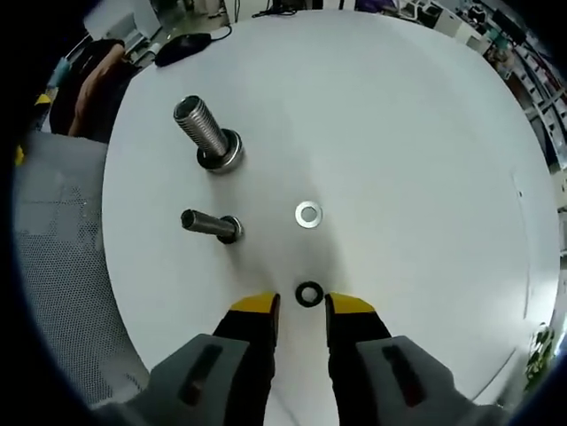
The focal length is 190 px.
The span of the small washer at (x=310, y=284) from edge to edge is 0.02 metres.
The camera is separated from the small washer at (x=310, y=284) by 0.12 metres.
